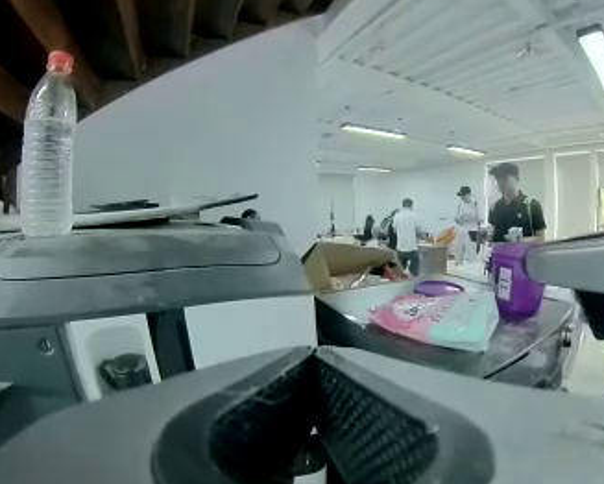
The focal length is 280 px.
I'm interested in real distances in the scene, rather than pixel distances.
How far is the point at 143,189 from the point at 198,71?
0.701 meters

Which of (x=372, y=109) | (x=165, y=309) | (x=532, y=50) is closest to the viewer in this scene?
(x=165, y=309)

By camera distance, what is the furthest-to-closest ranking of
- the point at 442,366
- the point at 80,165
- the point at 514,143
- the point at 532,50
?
the point at 514,143
the point at 532,50
the point at 80,165
the point at 442,366

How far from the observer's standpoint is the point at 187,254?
0.317m

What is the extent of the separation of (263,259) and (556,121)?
4950 millimetres

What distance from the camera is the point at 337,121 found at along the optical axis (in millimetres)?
3840

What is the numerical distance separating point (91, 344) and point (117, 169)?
4.296 feet

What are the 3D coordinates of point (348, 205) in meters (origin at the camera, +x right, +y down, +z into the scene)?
(0.864, -0.667, 5.116)

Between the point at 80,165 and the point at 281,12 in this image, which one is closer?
the point at 80,165

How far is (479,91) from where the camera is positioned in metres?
2.671

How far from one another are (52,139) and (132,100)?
1.243 meters

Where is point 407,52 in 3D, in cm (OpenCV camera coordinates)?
(95.4, -169.2, 206.9)

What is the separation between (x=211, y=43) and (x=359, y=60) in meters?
1.607

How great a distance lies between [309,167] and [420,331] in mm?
1396

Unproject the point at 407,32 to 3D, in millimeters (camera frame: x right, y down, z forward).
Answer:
(846, -1661, 1770)

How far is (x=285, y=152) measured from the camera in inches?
63.62

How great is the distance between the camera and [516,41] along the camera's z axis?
62.94 inches

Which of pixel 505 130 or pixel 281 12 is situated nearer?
pixel 281 12

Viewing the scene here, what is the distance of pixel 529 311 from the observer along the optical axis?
22.98 inches

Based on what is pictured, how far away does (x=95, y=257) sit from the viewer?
0.825 ft

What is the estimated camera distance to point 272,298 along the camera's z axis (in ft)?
1.162

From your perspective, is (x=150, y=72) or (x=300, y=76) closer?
(x=150, y=72)

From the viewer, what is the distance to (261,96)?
4.870ft
